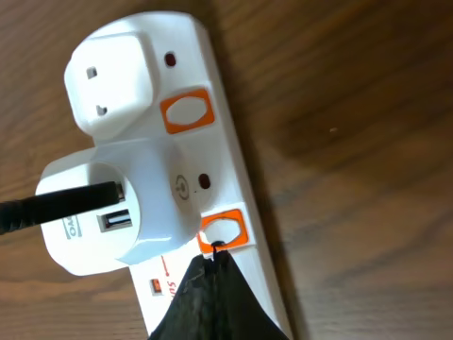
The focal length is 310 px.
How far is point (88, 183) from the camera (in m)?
0.113
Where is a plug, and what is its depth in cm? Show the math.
Location: (108, 74)
Endpoints: (101, 37), (120, 131)
Apparent size = sqrt((120 - 101)^2 + (131 - 37)^2) = 96 px
True size: about 4.4 cm
Depth = focal length * true size / apparent size = 310 * 4.4 / 96 = 14.2 cm
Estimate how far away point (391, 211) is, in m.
0.127
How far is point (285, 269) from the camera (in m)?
0.147
